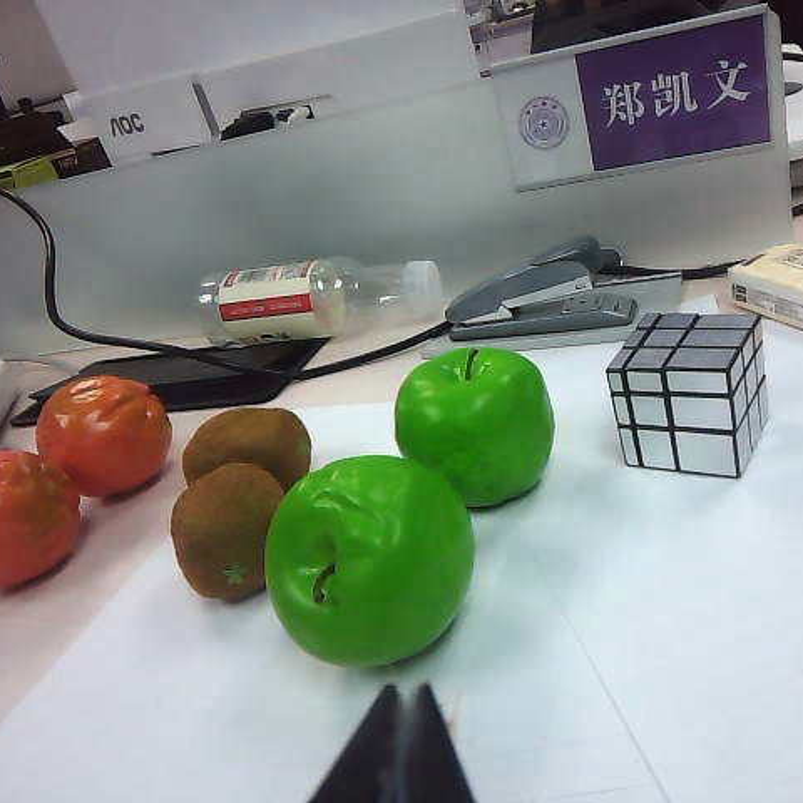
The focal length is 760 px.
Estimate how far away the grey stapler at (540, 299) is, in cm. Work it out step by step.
Physical span ~ 5.2 cm
Endpoints: (536, 257), (544, 332)
Span in the image = sqrt((544 - 536)**2 + (332 - 257)**2) = 75 px
Distance from the camera = focal length * physical span / span in the image = 760 * 5.2 / 75 = 52.7 cm
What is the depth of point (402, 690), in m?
0.295
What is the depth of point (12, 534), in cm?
39.9
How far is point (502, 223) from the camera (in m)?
0.593
